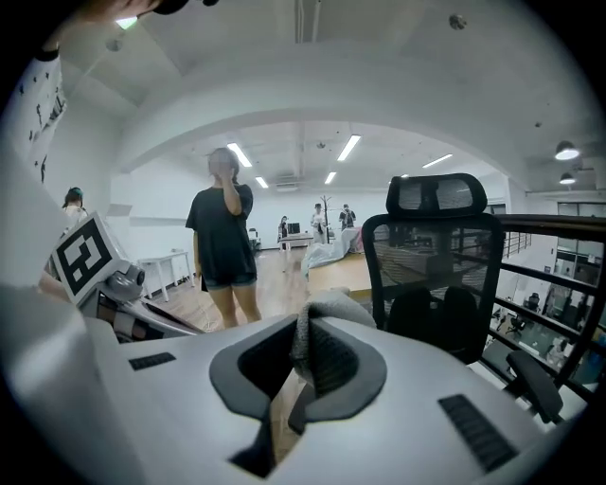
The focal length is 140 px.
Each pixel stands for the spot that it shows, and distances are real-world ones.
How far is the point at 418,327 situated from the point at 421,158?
16.737ft

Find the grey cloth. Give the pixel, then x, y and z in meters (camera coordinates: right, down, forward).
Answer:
(333, 307), at (0.024, 0.050, 0.107)

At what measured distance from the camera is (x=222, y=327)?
1.318 meters

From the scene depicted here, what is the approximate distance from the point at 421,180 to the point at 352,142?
10.239ft

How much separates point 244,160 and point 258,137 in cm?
76.2

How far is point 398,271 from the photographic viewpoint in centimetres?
41.9

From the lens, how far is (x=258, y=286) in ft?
8.173

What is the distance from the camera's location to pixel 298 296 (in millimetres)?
2043

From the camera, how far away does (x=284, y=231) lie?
4.899 m

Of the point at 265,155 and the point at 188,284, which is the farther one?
the point at 265,155

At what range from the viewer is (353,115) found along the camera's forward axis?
1.157 metres

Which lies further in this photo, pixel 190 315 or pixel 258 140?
pixel 258 140

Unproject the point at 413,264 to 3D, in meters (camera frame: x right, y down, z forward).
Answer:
(0.356, 0.067, 0.398)

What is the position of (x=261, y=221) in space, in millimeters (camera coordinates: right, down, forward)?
(-1546, -839, 5056)

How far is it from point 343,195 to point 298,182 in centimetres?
171.7

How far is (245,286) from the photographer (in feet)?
2.826

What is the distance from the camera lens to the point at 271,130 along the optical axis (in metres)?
2.499
